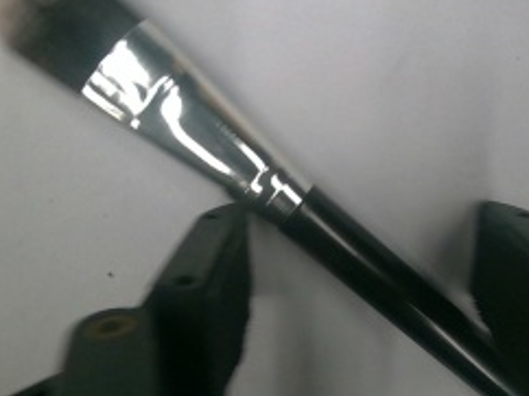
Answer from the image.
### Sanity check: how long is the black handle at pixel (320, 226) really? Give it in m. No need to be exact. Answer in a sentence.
The actual length of the black handle at pixel (320, 226) is close to 0.06 meters.

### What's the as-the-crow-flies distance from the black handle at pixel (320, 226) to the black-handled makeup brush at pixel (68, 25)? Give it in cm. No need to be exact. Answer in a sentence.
The black handle at pixel (320, 226) and the black-handled makeup brush at pixel (68, 25) sit about 6 centimeters from each other.

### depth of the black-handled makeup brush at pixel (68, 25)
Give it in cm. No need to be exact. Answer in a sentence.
Along the camera's viewing axis, the black-handled makeup brush at pixel (68, 25) is 9 centimeters out.

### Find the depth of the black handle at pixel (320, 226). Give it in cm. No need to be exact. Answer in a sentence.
The camera is separated from the black handle at pixel (320, 226) by 10 centimeters.

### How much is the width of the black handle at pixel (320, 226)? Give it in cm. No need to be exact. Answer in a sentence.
In reality, the black handle at pixel (320, 226) is 1 centimeter wide.

